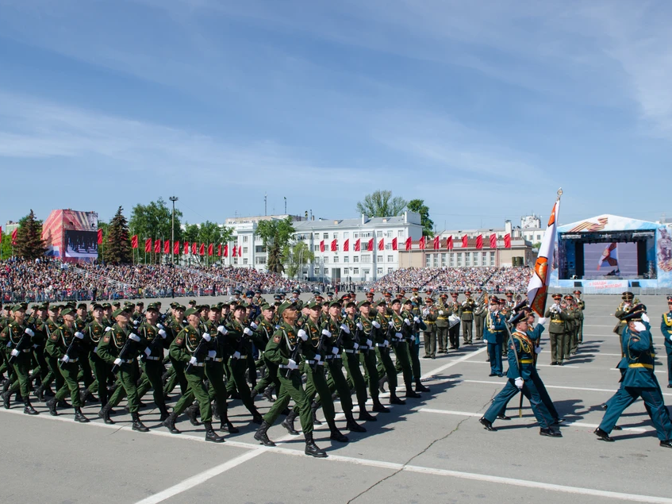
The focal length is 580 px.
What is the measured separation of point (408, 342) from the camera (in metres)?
11.1

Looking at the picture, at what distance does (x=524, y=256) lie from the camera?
76282 mm

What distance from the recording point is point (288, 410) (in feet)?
30.8

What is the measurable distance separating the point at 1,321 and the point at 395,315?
738 centimetres

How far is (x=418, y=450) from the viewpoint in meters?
7.57

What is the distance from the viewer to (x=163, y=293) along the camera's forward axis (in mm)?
50775

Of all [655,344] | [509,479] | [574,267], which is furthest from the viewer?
[574,267]

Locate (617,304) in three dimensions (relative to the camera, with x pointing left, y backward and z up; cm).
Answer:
(-1908, -3970, -355)

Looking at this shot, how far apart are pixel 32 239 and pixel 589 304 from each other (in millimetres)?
54704

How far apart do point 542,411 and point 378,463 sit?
8.73 ft

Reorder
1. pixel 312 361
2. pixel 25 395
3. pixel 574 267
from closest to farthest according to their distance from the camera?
pixel 312 361
pixel 25 395
pixel 574 267

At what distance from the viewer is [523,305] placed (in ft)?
33.3

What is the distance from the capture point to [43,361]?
10.5 m

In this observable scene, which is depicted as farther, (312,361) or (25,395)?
(25,395)

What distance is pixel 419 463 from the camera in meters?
7.09

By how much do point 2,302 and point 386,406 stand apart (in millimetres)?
36699

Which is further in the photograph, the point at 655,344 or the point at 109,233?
the point at 109,233

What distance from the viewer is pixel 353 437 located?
8.26 meters

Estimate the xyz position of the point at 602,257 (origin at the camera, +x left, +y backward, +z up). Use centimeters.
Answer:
(-2418, -5315, -51)

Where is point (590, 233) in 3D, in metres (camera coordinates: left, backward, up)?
(-22.47, -51.70, 1.61)

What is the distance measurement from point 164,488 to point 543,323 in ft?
21.5

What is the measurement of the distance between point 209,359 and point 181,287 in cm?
4603
